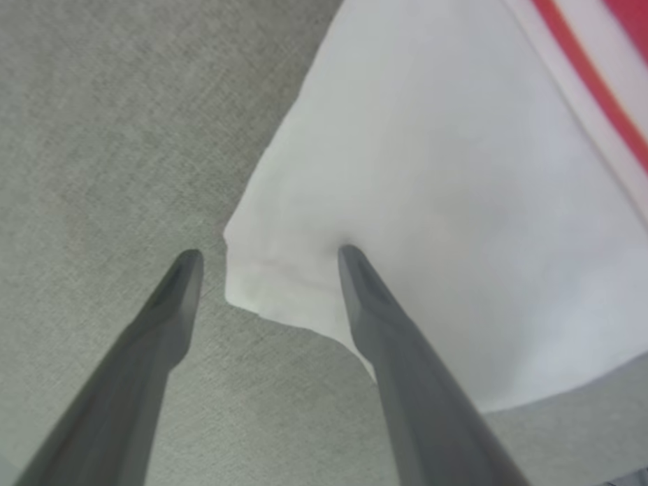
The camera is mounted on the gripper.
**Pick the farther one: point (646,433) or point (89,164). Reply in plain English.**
That's point (646,433).

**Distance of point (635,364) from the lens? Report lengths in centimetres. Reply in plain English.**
13.3 centimetres from the camera.

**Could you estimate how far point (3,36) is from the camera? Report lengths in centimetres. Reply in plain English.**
Roughly 9.9 centimetres from the viewpoint.

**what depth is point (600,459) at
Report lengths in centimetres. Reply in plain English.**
16.3 centimetres, roughly.

